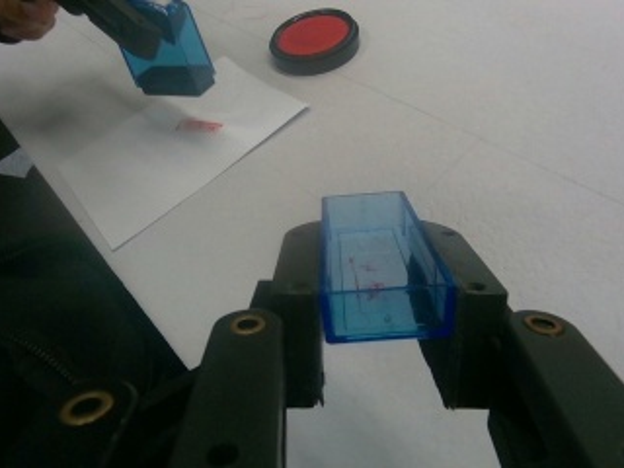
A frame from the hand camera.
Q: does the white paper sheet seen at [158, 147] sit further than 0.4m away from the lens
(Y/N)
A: N.
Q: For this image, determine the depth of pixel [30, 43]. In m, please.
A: 0.439m.
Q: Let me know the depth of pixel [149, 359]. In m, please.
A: 0.231m.
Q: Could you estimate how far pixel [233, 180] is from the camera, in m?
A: 0.264m.
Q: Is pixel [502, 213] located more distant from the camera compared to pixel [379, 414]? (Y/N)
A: Y.
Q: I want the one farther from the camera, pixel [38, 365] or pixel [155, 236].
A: Pixel [155, 236].
